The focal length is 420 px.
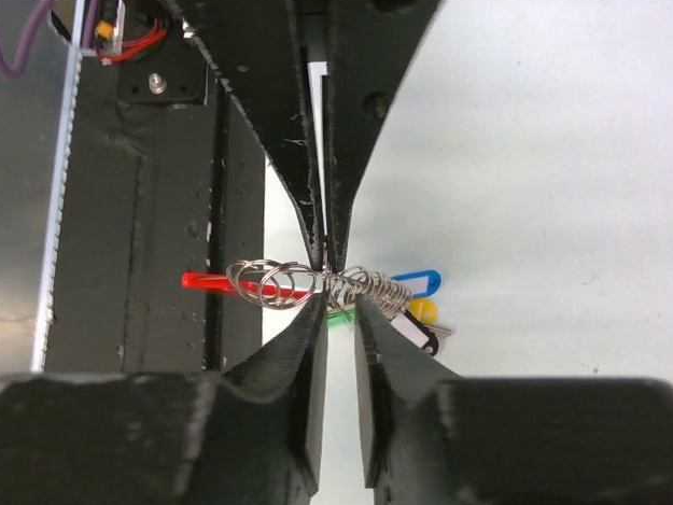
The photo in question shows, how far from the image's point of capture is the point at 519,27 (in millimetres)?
362

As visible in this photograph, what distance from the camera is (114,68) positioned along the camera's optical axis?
1.167 feet

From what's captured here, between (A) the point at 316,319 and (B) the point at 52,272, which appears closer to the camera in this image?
(A) the point at 316,319

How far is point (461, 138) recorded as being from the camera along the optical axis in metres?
0.343

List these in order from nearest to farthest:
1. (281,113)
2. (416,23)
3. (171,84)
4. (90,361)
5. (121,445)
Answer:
(121,445) < (416,23) < (281,113) < (90,361) < (171,84)

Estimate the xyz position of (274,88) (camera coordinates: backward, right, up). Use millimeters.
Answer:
(-100, -15, 39)

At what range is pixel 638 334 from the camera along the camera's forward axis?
0.310m

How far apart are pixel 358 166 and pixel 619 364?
0.294 meters

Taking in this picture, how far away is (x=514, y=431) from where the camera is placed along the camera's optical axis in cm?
3.1

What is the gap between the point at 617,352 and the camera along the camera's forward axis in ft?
1.010

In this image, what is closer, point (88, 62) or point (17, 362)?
point (17, 362)

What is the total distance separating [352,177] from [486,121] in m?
0.262

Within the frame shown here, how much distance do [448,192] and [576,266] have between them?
0.114 m

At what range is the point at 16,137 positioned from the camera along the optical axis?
348 millimetres

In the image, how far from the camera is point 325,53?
10.1cm

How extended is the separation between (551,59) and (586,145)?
8.2 centimetres

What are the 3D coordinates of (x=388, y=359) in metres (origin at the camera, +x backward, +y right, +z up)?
(-0.087, 0.011, -0.022)

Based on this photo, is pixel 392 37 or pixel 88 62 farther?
pixel 88 62

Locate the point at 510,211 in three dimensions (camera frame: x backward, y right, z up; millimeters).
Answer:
(-331, 138, 32)

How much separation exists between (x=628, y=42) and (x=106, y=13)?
459mm

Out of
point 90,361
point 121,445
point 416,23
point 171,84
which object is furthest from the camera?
point 171,84

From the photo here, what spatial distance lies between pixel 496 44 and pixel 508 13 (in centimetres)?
3.4

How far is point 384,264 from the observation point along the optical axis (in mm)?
325
